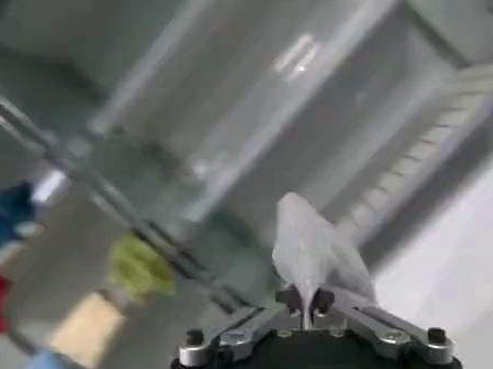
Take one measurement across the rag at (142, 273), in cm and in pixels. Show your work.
Actual size ≈ 20.5 cm
Endpoints: (110, 248), (168, 294)
Size in the image = √((168 − 110)² + (294 − 248)²) = 74 px
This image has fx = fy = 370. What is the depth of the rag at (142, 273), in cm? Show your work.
Distance = focal length × actual size ÷ size in the image = 370 × 20.5 ÷ 74 = 102.5 cm
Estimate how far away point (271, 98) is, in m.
1.284
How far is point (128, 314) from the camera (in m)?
1.069
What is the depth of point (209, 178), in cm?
132.6
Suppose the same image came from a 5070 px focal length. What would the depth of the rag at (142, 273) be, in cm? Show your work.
Distance = focal length × actual size ÷ size in the image = 5070 × 20.5 ÷ 74 = 1404.5 cm
